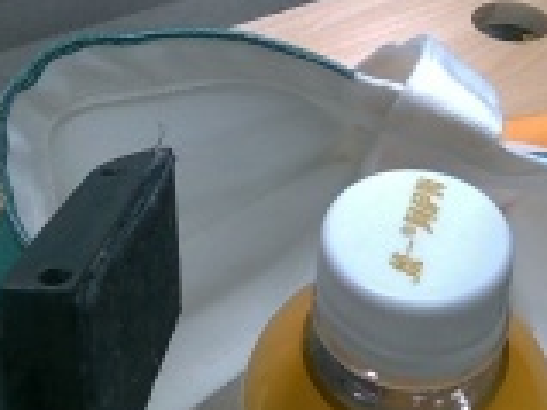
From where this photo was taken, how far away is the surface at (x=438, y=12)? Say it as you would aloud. Four hundred seventy-seven millimetres
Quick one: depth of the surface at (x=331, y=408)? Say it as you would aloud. One hundred twenty-three millimetres
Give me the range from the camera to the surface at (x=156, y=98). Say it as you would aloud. One hundred seventy-nine millimetres
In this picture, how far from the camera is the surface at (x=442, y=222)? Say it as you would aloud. One hundred ten millimetres
